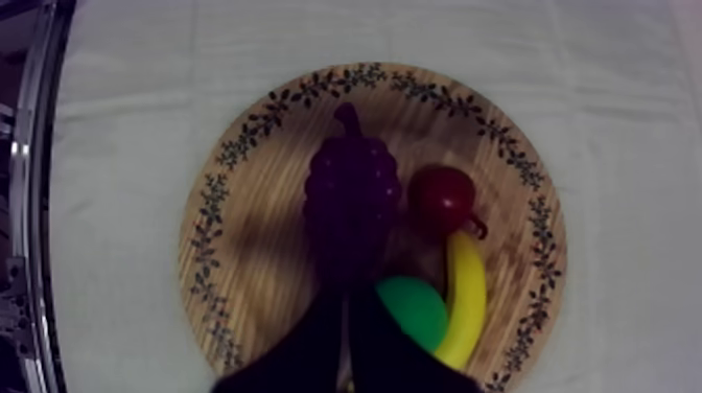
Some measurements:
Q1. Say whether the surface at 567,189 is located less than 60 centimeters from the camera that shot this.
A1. Yep

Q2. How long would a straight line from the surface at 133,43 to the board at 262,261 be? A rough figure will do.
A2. 23 centimeters

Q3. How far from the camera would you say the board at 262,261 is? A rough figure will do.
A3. 29 centimeters

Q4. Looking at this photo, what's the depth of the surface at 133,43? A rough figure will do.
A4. 30 centimeters

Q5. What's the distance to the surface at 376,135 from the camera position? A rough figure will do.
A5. 31 centimeters

